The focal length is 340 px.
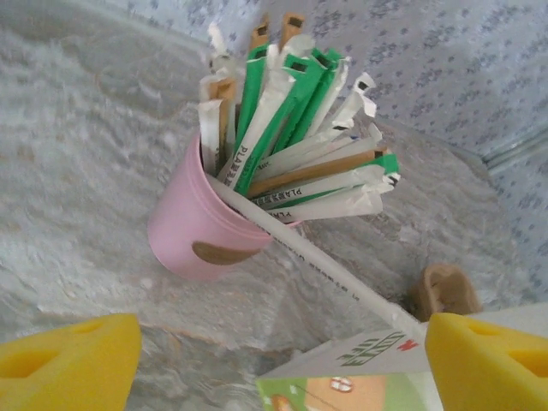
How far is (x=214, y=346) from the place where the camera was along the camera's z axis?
0.327m

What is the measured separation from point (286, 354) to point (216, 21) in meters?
0.457

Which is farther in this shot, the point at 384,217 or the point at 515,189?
the point at 515,189

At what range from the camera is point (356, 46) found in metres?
0.540

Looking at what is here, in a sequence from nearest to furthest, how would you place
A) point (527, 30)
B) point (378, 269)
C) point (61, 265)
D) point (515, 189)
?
point (61, 265), point (378, 269), point (527, 30), point (515, 189)

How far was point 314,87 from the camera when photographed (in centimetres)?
23.5

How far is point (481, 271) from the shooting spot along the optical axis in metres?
0.611

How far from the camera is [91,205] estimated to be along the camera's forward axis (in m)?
0.323

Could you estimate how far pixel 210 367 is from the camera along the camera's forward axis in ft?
1.038

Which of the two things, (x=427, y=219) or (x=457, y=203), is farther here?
(x=457, y=203)

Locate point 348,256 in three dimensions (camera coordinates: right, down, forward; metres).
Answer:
(0.097, 0.069, 0.464)

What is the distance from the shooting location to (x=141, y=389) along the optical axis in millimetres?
283

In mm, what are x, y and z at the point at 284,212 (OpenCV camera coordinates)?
(5, 5, 238)

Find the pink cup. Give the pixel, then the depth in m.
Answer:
(192,232), 0.259 m

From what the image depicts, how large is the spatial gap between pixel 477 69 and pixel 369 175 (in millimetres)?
553

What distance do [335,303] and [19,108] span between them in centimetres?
40.3

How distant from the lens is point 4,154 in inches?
11.97

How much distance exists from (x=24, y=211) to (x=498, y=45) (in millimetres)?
702
